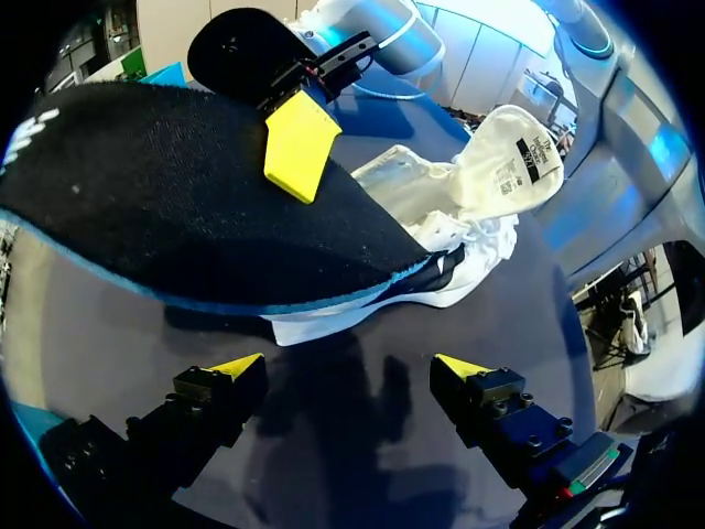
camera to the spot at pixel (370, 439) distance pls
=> about 6.2 in
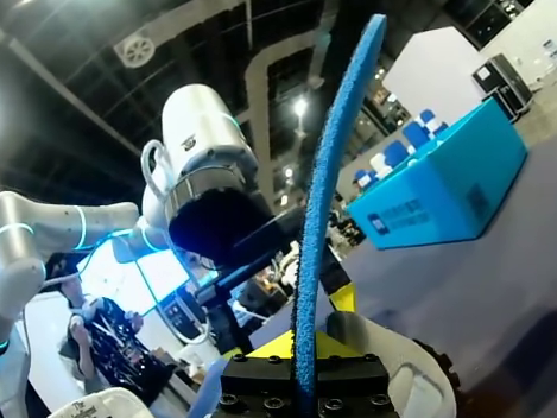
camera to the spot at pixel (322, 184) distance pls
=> about 3.0 in
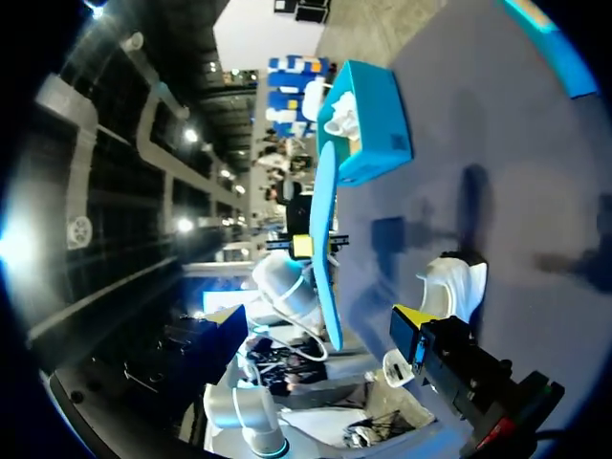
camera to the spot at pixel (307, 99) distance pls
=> about 63.9 in
